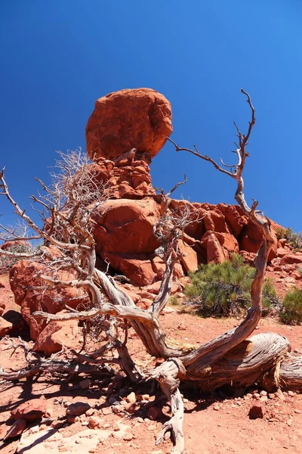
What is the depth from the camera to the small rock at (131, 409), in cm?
381.6
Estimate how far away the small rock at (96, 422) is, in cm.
345.3
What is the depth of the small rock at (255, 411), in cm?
350.6
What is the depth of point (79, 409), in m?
3.750
